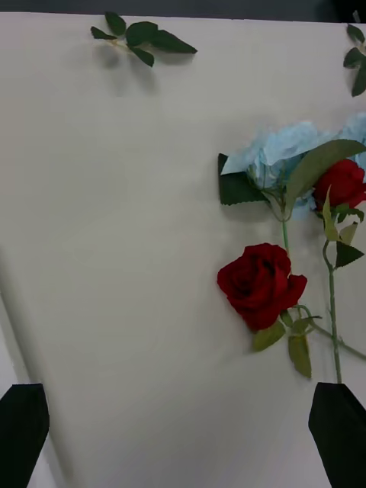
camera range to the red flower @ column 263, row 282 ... 30.9cm
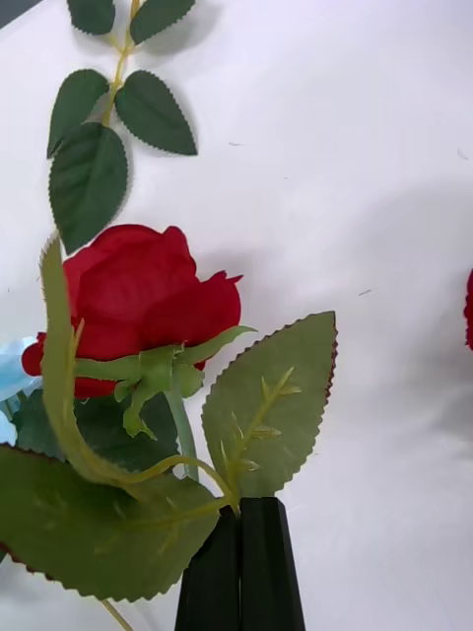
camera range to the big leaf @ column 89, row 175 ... 22.6cm
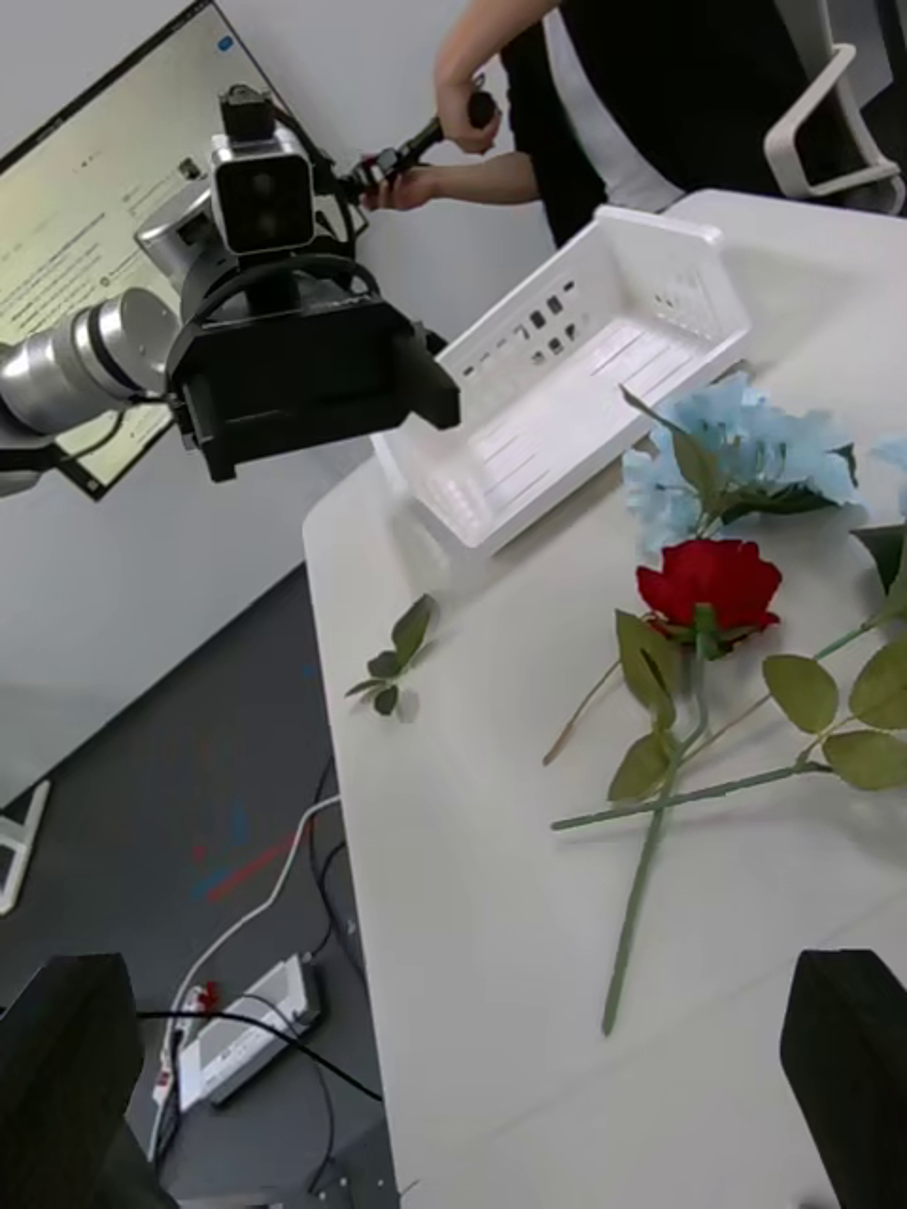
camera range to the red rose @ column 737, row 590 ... 47.2cm
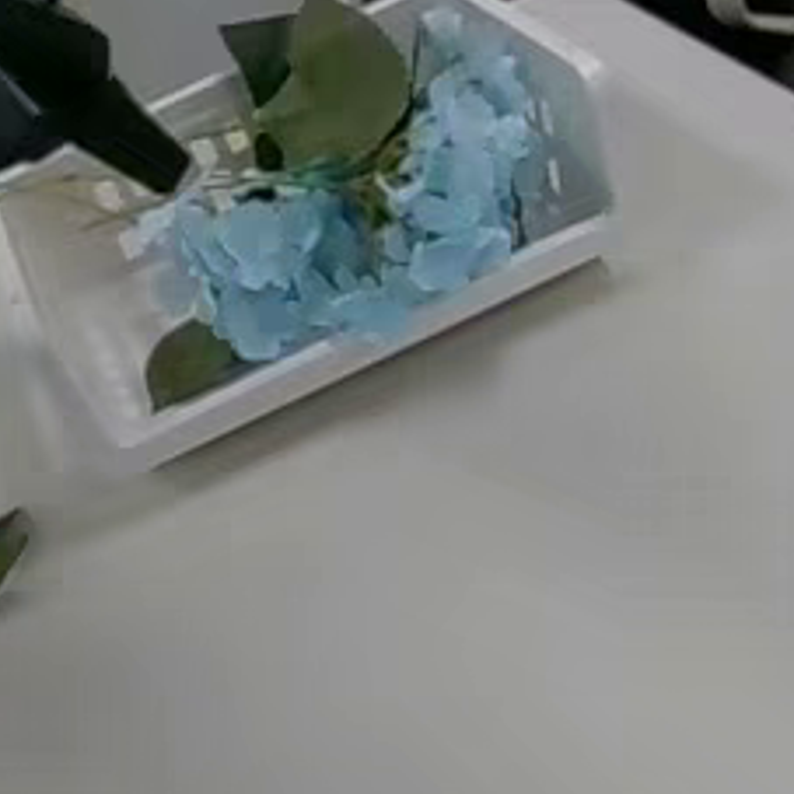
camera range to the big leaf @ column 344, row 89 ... 87.0cm
